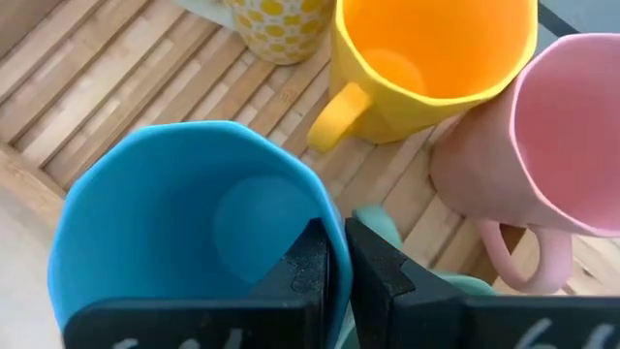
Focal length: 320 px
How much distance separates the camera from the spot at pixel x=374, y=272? The distance between the lens and the spot at pixel x=374, y=272 is 0.071 m.
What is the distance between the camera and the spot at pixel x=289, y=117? Measured from the camera, the spot at pixel x=289, y=117 is 0.218 m away.
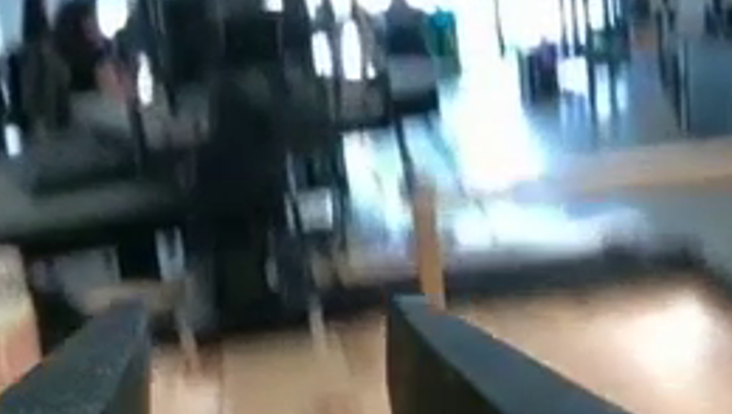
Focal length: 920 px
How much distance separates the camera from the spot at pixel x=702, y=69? The distance between the lens and the spot at pixel x=702, y=69 is 4.770 m.
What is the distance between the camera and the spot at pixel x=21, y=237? Measured from the camera, the spot at pixel x=21, y=237 is 1.062 m away.
